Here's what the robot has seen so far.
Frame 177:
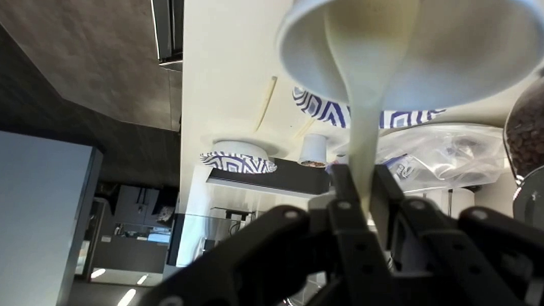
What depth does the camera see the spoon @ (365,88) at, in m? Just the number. 0.163
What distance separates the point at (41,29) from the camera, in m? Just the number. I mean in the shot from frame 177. 2.359
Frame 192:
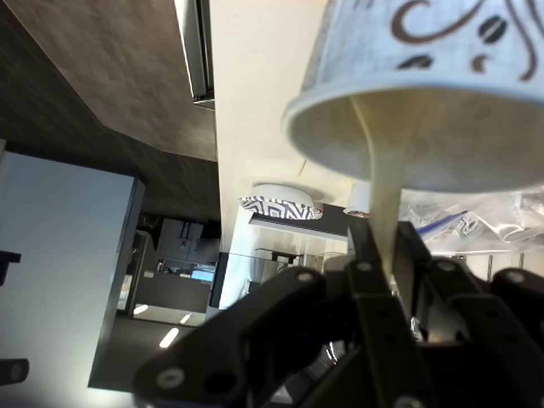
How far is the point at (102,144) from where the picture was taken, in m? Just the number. 4.555
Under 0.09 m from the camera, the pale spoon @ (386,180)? nope
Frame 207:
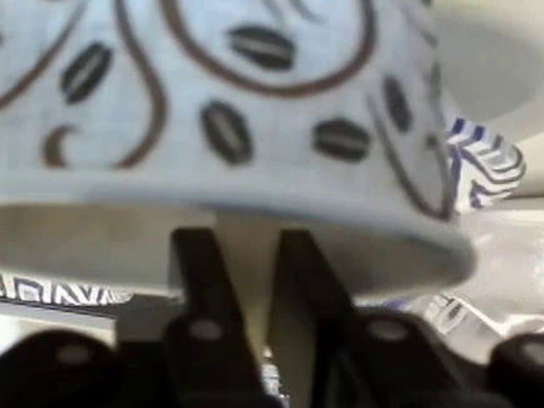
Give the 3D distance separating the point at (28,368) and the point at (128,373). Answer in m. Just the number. 0.016
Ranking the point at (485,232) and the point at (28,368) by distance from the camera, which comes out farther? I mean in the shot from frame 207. point at (485,232)
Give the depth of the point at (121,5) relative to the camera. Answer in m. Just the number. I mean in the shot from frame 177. 1.942
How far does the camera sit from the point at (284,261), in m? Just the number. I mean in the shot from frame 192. 2.589
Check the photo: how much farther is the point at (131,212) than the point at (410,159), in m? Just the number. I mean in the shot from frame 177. 6.777
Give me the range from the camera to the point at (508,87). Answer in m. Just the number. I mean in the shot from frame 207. 0.357
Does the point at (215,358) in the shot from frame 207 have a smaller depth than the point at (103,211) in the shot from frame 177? yep
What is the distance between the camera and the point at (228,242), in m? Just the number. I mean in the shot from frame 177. 0.106
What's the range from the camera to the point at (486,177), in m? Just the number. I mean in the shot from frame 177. 0.437
